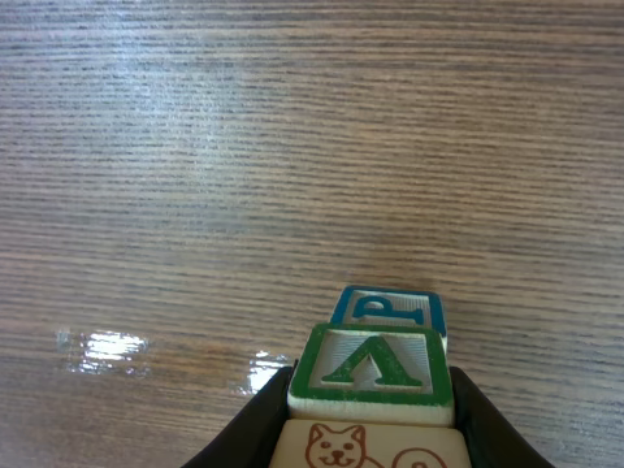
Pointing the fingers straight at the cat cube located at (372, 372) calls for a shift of 0 cm to the right and 1 cm up.
